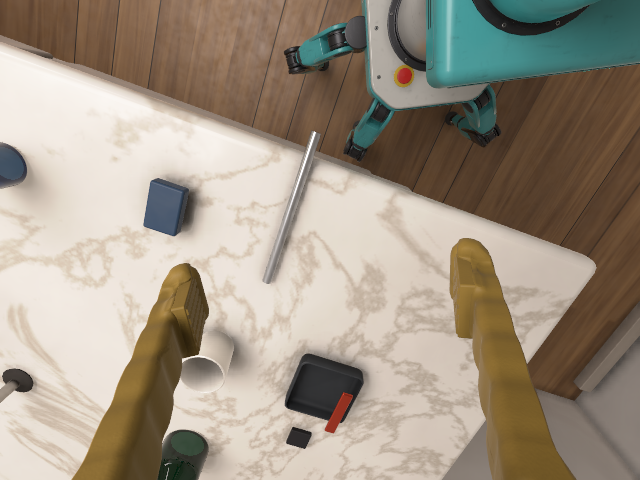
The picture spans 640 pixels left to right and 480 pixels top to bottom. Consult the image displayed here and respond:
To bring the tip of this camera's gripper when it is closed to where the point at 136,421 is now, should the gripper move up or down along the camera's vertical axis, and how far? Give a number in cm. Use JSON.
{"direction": "down", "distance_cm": 2.9}

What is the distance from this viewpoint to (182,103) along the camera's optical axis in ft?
3.464

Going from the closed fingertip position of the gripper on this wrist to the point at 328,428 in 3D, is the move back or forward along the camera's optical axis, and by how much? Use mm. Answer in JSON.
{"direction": "forward", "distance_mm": 303}

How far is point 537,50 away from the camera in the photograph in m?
0.399

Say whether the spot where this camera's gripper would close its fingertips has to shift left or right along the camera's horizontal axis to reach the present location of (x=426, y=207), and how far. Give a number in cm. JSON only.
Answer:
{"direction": "right", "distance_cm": 12.7}

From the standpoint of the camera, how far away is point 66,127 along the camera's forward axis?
39.0 cm

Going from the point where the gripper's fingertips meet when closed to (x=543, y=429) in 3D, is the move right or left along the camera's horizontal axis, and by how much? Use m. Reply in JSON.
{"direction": "right", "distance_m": 0.047}

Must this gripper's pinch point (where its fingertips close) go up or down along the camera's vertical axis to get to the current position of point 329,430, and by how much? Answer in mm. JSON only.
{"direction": "down", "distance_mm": 251}

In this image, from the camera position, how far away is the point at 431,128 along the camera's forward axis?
4.010 feet

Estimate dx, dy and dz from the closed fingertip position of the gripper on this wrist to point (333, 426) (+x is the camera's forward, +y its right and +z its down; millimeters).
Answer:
(302, 17, 243)

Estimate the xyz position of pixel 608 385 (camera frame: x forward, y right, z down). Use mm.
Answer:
(1524, 1300, 656)

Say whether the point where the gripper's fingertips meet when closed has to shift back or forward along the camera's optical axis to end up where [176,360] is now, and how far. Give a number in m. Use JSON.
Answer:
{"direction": "back", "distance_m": 0.045}

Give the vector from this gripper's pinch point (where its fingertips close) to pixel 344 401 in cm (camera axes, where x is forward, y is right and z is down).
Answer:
(28.4, 3.1, 20.0)

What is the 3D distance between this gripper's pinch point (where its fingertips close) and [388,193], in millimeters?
255

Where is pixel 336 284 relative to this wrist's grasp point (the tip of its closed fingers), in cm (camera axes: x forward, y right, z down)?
(27.6, 2.0, 3.9)

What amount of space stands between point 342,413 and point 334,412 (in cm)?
1.1

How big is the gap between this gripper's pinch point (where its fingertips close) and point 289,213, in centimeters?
23.9

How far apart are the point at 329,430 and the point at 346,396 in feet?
0.223

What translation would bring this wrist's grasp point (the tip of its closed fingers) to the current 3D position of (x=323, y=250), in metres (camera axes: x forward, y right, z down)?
(0.259, 0.002, -0.006)
